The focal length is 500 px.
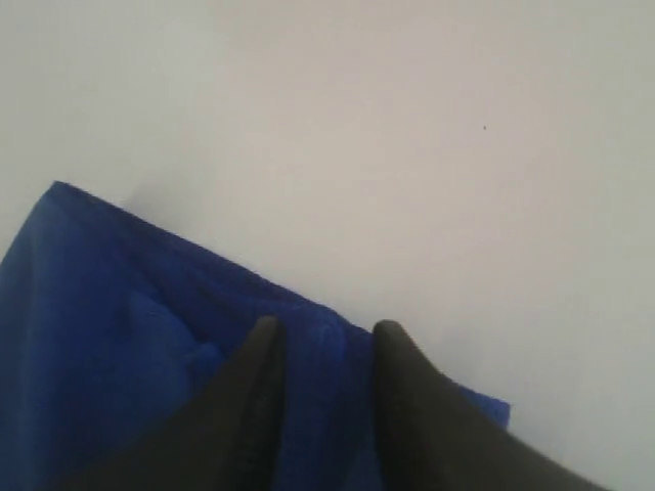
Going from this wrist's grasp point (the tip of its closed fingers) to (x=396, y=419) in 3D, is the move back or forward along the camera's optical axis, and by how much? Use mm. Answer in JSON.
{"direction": "back", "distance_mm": 33}

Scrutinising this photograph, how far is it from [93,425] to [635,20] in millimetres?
232

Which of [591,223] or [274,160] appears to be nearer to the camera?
[591,223]

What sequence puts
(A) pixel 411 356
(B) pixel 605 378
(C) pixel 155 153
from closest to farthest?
(A) pixel 411 356, (B) pixel 605 378, (C) pixel 155 153

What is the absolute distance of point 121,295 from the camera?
169mm

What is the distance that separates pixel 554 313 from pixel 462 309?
0.087 feet

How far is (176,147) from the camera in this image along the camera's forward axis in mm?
216

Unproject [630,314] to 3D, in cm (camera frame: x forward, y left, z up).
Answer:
(14.7, -8.7, -2.5)

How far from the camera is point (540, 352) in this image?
148 mm

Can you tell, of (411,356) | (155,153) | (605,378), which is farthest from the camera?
(155,153)

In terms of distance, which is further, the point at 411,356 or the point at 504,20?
the point at 504,20

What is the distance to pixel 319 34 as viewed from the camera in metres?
0.227

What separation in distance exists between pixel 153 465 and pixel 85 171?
0.619 feet

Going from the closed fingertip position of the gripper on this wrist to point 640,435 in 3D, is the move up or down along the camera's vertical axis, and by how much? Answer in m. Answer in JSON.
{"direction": "down", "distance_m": 0.023}

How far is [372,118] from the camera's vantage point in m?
0.200

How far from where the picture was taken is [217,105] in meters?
0.222

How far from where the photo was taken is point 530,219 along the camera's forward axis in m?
0.167

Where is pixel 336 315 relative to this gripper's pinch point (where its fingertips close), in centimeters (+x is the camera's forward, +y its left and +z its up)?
(3.6, -0.3, 0.4)

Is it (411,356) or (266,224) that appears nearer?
(411,356)

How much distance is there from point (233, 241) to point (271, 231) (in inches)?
0.59

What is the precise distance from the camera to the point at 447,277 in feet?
0.539

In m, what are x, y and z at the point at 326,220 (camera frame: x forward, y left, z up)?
(0.184, 0.000, 0.002)

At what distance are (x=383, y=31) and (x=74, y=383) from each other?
178 millimetres

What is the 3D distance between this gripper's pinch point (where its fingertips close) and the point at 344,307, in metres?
0.049

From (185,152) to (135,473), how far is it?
0.556ft

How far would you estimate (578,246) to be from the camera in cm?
15.9

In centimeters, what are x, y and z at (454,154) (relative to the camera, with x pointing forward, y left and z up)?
(18.4, -4.7, 2.6)
